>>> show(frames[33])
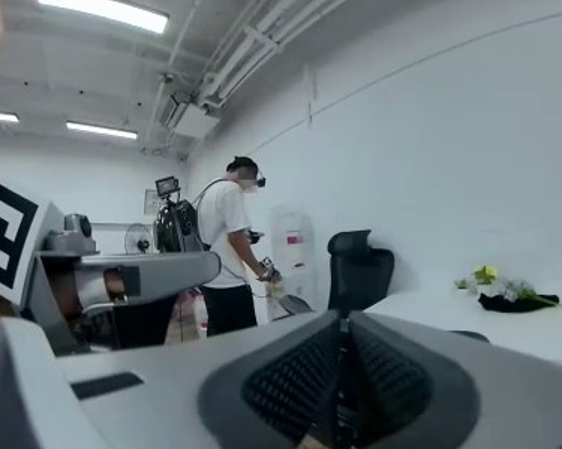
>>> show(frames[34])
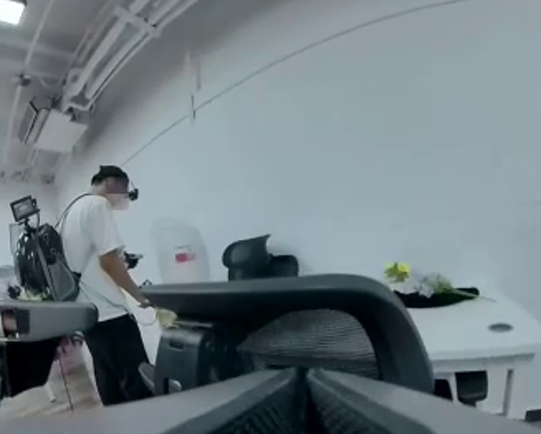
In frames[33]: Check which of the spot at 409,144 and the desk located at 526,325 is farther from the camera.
Of the spot at 409,144 and the desk located at 526,325, the one with the larger depth is the spot at 409,144.
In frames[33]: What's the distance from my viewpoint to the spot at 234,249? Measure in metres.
The camera sees the spot at 234,249 at a depth of 1.44 meters.
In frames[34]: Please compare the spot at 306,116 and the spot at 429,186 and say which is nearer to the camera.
Comparing the spot at 306,116 with the spot at 429,186, the nearer to the camera is the spot at 429,186.
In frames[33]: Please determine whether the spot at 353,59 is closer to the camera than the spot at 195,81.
yes
